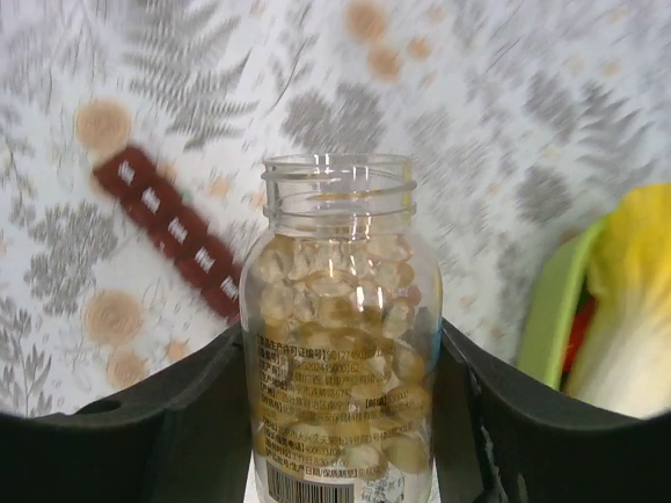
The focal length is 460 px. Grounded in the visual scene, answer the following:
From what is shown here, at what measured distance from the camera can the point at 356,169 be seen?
0.10m

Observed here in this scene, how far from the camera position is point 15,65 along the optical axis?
13.60 inches

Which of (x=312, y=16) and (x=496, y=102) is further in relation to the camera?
(x=496, y=102)

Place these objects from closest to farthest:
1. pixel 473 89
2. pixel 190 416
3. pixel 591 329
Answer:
pixel 190 416, pixel 591 329, pixel 473 89

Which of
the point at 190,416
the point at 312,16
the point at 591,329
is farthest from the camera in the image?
the point at 312,16

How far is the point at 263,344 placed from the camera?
105mm

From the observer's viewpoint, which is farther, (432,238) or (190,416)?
(432,238)

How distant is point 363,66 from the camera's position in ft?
1.32

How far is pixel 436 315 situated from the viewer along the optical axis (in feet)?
0.37

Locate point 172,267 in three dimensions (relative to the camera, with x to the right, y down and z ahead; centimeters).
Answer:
(-12.6, 1.2, 35.5)

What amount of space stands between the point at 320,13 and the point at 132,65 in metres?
0.16

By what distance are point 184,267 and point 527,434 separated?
0.31 m

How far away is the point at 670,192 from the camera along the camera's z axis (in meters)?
0.30

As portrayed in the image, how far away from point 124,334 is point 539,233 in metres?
0.37

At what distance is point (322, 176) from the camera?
0.10 meters

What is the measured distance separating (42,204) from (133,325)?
0.11 m

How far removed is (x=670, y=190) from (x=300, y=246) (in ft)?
1.02

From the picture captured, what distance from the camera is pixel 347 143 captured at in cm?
39.3

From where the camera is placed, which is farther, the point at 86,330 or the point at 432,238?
the point at 432,238

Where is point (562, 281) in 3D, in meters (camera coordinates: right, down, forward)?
(0.179, 0.023, 0.351)

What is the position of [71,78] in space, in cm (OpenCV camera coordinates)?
(-20.1, -13.2, 35.2)

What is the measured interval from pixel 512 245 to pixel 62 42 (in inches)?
16.04

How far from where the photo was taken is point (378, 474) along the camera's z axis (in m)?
0.10
